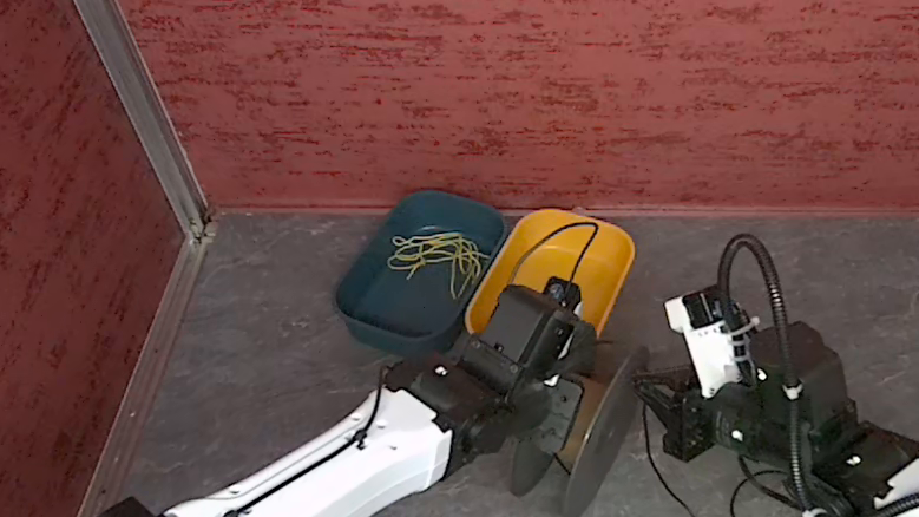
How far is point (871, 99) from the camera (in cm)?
111.3
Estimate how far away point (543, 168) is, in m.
1.21
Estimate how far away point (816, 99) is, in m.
1.11
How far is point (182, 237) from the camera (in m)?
1.28
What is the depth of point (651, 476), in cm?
98.1
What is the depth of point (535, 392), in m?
0.77
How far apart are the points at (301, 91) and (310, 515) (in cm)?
75.5
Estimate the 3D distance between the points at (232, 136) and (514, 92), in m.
0.40
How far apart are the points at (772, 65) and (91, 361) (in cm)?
90.9
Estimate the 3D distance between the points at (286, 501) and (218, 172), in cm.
85.7
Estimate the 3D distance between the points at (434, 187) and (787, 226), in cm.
51.3
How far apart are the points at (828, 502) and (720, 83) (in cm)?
62.2
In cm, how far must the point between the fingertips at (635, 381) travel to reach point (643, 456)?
19.1
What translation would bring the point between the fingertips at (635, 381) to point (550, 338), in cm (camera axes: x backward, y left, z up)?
16.9, 8.0, 5.1
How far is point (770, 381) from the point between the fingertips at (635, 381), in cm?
20.3
